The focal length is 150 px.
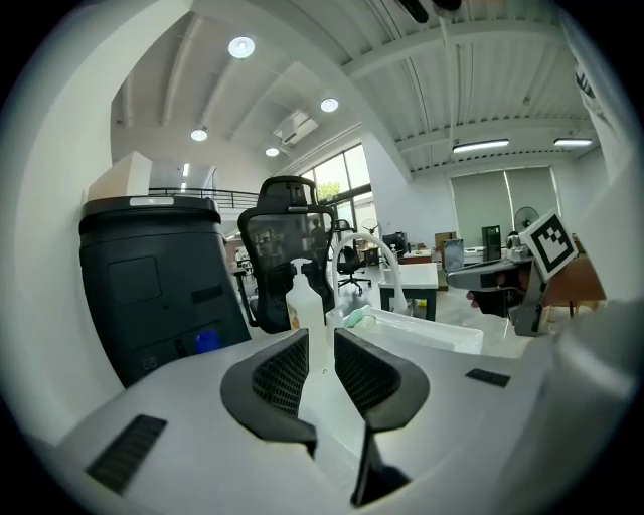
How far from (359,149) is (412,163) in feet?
8.019

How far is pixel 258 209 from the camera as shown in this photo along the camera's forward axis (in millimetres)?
628

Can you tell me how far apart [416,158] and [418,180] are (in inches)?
37.39

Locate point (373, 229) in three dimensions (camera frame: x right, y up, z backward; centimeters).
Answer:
(171.6, 89.3, -488.0)

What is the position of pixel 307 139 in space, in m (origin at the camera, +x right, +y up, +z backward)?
(-0.600, 4.790, -5.300)

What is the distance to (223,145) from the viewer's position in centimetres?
467.8

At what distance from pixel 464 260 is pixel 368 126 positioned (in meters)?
3.943

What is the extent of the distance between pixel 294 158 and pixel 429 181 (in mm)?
5287

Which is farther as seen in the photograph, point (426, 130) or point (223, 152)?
point (223, 152)

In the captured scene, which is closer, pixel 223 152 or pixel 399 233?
pixel 399 233

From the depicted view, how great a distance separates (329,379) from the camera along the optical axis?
1.232ft

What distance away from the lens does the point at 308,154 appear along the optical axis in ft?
18.236

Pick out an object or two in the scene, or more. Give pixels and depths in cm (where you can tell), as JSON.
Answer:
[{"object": "dark cabinet", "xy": [151, 292]}, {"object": "arched faucet", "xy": [394, 287]}, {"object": "pump bottle", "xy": [302, 296], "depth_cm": 35.3}]

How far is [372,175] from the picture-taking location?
181.59 inches

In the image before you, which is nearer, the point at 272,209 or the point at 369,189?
the point at 272,209

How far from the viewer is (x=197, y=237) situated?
0.443 metres

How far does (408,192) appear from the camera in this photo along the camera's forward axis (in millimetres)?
4106

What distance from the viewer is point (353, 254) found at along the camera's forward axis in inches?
94.34
